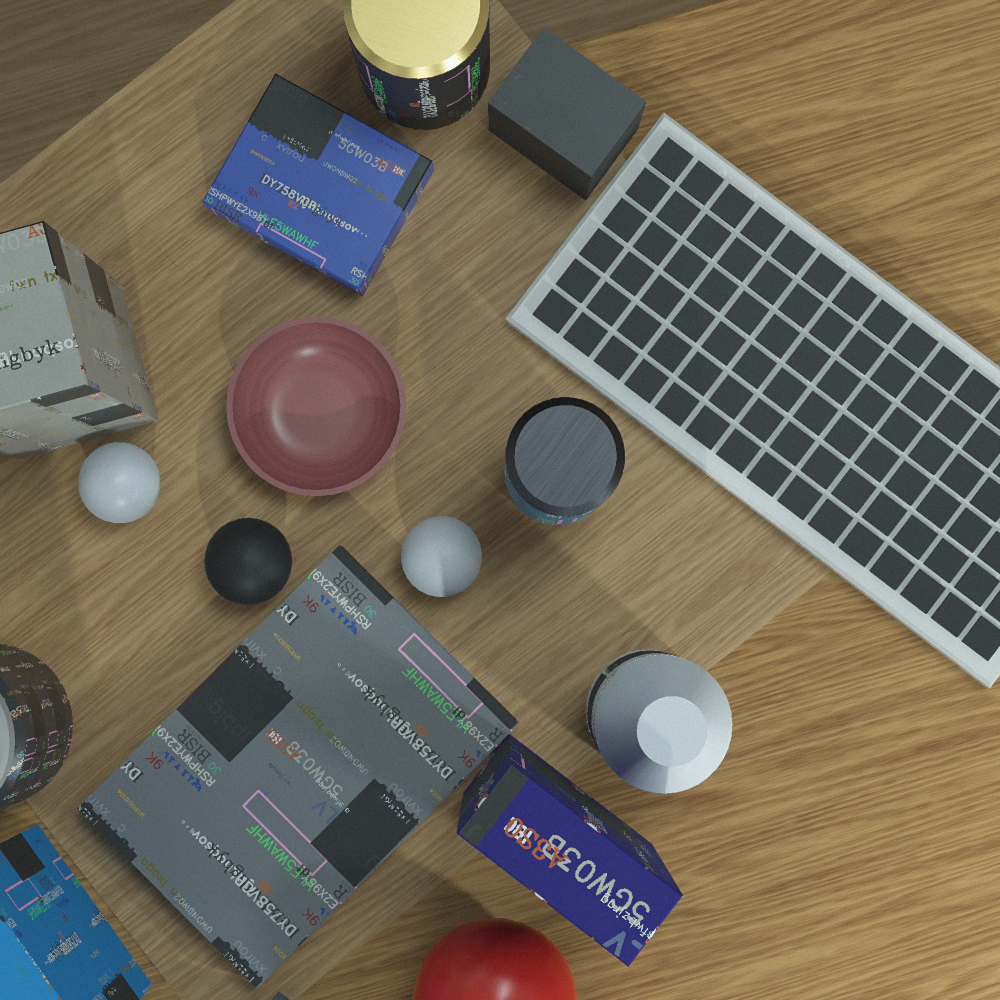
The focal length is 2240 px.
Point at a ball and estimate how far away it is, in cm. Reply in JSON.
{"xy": [248, 561], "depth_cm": 107.7}
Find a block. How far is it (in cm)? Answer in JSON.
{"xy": [564, 113], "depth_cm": 106.3}
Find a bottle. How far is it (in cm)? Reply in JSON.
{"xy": [658, 720], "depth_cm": 95.7}
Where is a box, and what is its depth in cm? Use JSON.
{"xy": [567, 849], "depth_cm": 92.6}
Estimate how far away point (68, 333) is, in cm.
92.9
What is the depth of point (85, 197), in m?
1.127
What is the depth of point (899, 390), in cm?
110.6
